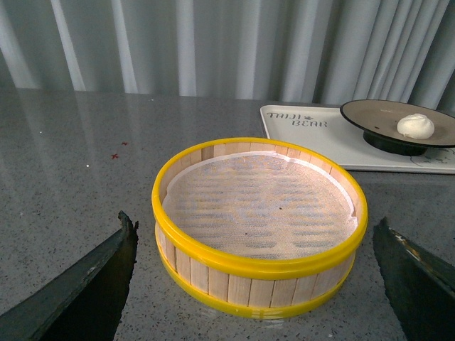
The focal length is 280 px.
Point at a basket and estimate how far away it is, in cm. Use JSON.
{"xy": [247, 277], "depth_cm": 21.2}
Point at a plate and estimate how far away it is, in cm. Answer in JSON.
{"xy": [377, 116], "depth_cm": 58.3}
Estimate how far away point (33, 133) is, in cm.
52.5
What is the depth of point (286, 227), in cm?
30.2
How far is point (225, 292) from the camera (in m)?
0.229
